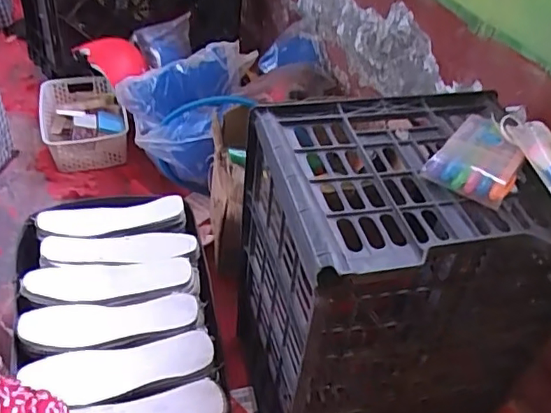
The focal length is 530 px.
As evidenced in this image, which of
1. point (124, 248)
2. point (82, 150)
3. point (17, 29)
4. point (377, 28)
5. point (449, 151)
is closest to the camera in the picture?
point (449, 151)

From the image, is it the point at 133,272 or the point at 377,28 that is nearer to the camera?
the point at 133,272

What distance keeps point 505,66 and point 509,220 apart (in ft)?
1.154

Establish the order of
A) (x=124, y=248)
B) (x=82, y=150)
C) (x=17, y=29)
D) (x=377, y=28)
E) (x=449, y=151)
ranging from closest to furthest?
(x=449, y=151) → (x=124, y=248) → (x=377, y=28) → (x=82, y=150) → (x=17, y=29)

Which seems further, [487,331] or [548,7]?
[548,7]

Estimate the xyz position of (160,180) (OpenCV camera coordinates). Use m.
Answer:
(-0.283, -0.063, 1.313)

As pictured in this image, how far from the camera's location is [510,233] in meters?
0.522

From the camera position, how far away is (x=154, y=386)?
66.1 cm

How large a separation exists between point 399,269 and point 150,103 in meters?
0.818

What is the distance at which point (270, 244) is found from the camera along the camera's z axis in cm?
66.7

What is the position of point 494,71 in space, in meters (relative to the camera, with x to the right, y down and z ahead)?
(0.330, -0.204, 0.821)

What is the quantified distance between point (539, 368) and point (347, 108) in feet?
1.773

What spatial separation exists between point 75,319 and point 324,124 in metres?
0.434

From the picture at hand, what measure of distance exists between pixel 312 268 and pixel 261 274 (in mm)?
282

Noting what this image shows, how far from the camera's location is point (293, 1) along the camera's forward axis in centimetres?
142.9

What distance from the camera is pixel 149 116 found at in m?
1.180

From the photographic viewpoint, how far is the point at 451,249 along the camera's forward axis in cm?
50.4

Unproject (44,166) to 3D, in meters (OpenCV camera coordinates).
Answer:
(-0.583, -0.100, 1.346)

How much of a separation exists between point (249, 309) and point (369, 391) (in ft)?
0.837

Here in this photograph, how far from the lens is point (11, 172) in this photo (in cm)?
131.3

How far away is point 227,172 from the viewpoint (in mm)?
902

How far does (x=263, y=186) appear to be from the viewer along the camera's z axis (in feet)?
2.230

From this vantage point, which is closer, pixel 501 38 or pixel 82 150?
pixel 501 38
